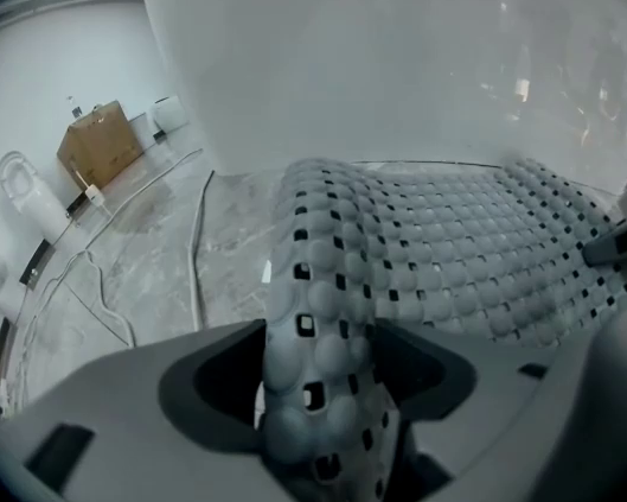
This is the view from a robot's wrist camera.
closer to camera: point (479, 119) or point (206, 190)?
point (479, 119)
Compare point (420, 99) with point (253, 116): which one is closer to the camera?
point (420, 99)
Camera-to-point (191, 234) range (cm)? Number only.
26.8
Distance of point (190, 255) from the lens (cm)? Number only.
23.4
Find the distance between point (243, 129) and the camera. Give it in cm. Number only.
27.2
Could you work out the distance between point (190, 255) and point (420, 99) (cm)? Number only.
40.8
